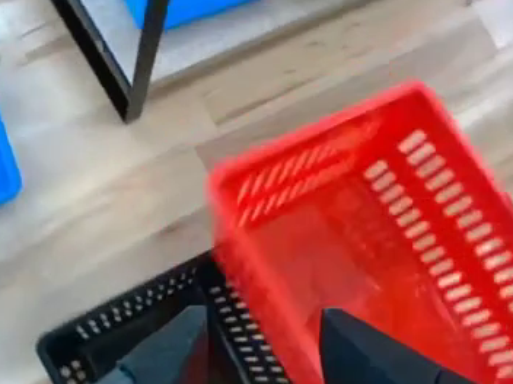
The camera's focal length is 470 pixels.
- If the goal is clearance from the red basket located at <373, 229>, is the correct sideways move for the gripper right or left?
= left
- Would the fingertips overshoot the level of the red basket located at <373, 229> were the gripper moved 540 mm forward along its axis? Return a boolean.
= true
